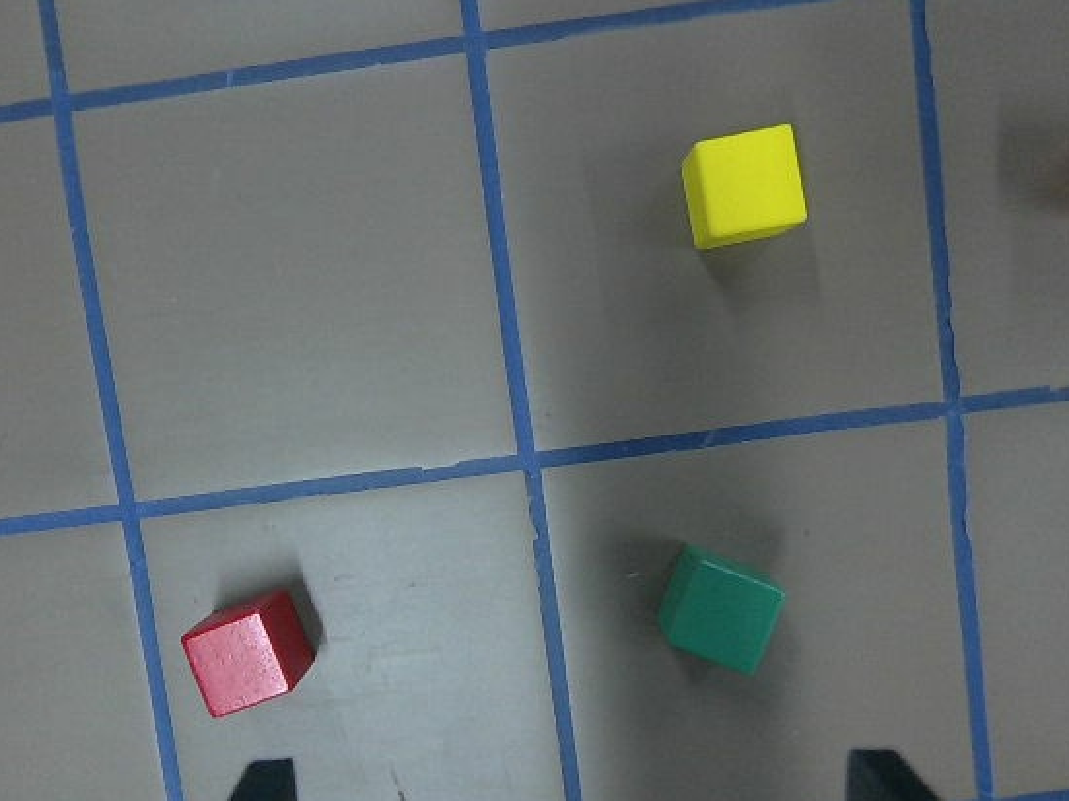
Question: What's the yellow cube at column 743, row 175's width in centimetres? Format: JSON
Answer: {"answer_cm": 5.6}

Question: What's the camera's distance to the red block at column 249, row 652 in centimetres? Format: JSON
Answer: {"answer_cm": 48.6}

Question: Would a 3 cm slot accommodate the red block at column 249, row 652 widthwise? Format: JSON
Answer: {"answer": false}

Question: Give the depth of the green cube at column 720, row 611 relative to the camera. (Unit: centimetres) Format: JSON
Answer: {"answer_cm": 47.1}

